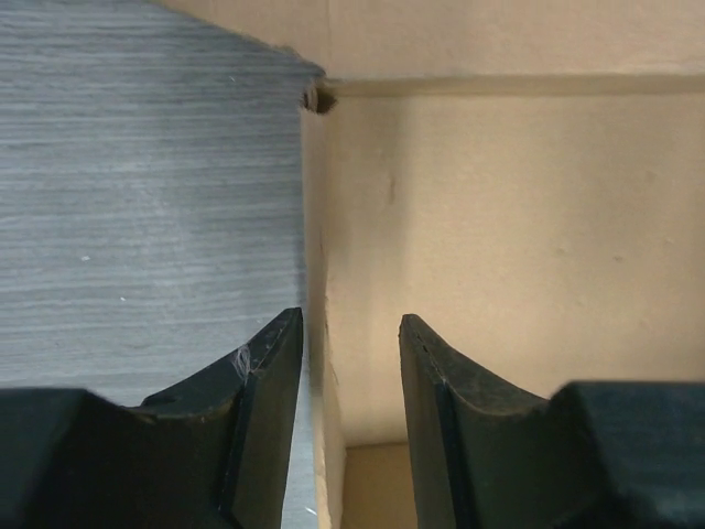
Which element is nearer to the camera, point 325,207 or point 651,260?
point 325,207

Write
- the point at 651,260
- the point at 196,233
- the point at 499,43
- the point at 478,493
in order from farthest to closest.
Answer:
the point at 651,260 > the point at 196,233 > the point at 499,43 > the point at 478,493

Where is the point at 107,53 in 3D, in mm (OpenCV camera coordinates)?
(-83, -72, 144)

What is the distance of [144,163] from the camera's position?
0.160 meters

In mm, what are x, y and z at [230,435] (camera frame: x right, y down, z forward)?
(-19, 27, 67)

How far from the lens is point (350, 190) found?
17.3 centimetres

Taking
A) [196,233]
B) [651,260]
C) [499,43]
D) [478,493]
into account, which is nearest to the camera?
[478,493]

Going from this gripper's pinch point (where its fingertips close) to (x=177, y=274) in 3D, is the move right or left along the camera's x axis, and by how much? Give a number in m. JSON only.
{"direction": "left", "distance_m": 0.072}

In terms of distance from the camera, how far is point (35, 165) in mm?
157

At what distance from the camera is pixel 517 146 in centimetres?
17.2

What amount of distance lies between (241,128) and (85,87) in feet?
0.177

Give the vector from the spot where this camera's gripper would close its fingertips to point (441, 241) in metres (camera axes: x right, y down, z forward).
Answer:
(0.040, -0.027, 0.037)

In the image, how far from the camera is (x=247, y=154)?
6.44 inches

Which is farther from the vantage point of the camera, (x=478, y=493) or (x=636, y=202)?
(x=636, y=202)

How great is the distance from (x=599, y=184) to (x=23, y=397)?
0.203 metres

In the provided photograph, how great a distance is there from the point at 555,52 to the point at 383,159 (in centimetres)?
7.3

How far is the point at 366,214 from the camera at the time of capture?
0.584 feet

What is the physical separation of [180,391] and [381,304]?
0.412 ft

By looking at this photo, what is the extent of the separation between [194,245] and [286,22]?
9.1 cm

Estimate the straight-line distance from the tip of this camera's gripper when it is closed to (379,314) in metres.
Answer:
0.051

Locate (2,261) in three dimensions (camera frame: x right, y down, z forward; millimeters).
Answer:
(-140, -2, 170)

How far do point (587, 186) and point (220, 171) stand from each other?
0.151m

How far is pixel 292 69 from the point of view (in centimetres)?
15.3

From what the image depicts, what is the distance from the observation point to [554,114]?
168 millimetres

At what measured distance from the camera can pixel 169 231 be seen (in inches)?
6.80

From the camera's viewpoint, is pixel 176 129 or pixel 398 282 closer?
pixel 176 129

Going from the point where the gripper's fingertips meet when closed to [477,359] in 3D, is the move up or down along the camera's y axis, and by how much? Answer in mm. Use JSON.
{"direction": "down", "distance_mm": 30}
